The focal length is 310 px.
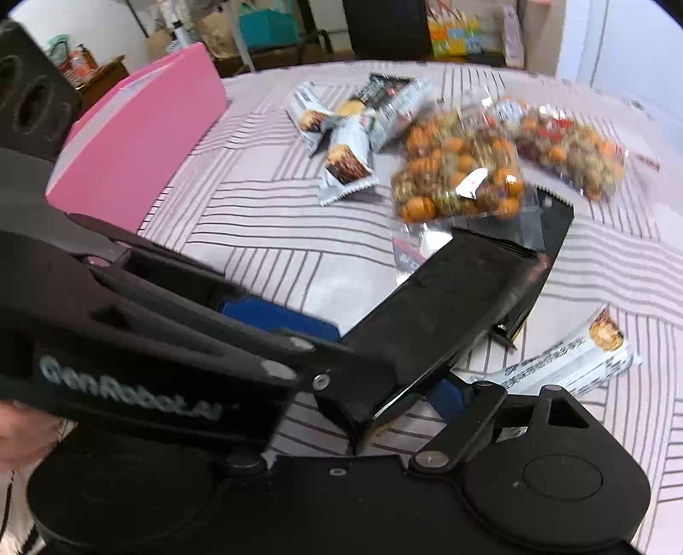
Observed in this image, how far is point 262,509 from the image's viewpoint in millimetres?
44

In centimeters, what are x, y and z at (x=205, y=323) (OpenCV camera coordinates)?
(-3.0, 0.6, 6.8)

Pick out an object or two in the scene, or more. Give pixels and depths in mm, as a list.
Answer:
- pink box (137,145): 254 mm

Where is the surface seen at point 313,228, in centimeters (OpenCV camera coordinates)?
(-1.7, -4.9, 22.5)

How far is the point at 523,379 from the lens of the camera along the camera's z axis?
0.432 feet

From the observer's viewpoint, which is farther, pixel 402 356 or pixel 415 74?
pixel 415 74

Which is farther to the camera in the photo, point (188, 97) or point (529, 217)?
point (188, 97)

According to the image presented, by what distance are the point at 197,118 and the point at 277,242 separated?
9.80 inches

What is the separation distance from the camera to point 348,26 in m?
1.063

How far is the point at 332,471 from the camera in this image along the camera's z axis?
0.056 m

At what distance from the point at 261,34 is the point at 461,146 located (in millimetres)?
1408

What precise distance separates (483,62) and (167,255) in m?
1.673

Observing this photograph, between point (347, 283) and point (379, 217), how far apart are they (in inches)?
2.24

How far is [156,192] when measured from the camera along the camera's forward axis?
0.297 metres

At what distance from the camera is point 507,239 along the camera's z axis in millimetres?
163

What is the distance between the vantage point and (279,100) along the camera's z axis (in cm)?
34.4

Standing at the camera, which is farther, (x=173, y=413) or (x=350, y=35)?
(x=350, y=35)

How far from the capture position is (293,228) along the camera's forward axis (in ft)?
0.753
